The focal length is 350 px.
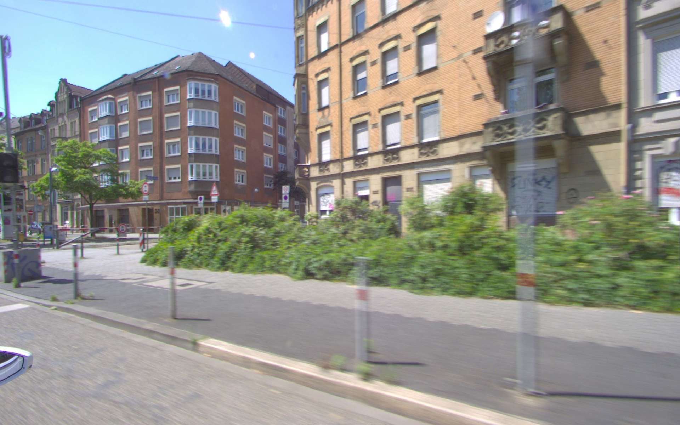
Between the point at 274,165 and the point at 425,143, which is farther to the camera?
the point at 274,165

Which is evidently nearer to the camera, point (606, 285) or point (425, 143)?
point (606, 285)

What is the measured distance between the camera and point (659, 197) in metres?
11.1

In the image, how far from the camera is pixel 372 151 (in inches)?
778

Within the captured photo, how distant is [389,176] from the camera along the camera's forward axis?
18887 millimetres

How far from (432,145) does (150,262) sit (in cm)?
1295

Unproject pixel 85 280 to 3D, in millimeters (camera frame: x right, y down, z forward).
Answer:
(-6335, 1466, 8650)

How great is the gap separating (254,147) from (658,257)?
1656 inches

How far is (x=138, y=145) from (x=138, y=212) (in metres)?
7.37

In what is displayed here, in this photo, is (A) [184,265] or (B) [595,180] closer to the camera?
(A) [184,265]

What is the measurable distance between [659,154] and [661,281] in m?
8.35

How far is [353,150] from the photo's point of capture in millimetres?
20947

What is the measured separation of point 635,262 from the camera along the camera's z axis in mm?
6212

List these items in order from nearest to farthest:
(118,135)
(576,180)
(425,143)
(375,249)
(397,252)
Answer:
(397,252), (375,249), (576,180), (425,143), (118,135)

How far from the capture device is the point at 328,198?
22.8 meters

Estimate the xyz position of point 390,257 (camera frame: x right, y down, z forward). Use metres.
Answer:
(1.04, 0.76, 7.20)

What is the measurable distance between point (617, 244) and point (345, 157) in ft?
54.1

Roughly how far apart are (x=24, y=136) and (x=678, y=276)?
73322mm

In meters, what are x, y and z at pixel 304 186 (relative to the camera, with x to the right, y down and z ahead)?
(-2.49, -2.18, 24.04)

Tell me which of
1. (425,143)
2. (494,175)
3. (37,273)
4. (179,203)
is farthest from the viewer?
(179,203)

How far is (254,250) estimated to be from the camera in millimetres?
9813

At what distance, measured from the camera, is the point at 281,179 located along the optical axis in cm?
4623

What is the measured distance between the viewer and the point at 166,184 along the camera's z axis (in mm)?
37799
